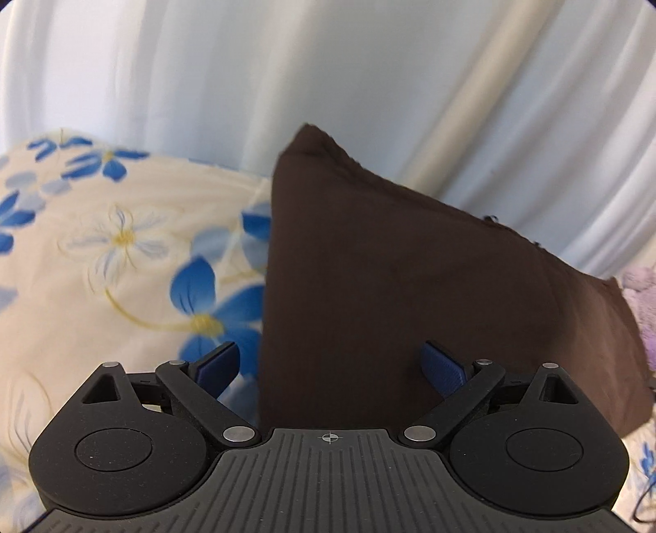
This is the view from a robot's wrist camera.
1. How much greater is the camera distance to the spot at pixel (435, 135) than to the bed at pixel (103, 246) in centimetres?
roughly 16.3 cm
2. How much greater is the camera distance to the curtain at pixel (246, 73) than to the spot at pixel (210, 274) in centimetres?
roughly 8.3 cm
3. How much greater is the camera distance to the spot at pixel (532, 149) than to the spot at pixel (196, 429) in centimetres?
roughly 31.8 cm
